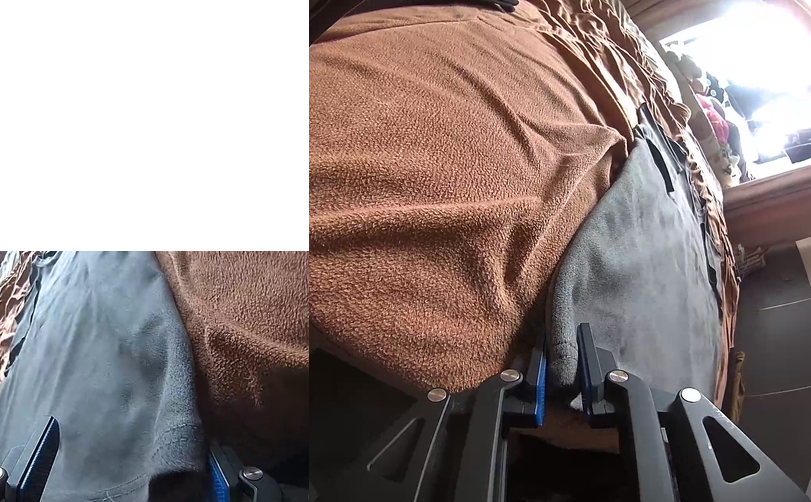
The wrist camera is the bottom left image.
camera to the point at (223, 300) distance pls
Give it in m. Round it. I'd estimate 0.15 m.
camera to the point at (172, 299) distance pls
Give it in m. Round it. I'd estimate 0.18 m.
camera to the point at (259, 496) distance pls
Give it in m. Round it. I'd estimate 0.08 m.
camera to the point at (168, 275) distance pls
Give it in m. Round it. I'd estimate 0.19 m.
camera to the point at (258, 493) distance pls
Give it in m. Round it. I'd estimate 0.08 m.
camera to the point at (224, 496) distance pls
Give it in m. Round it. I'd estimate 0.09 m.
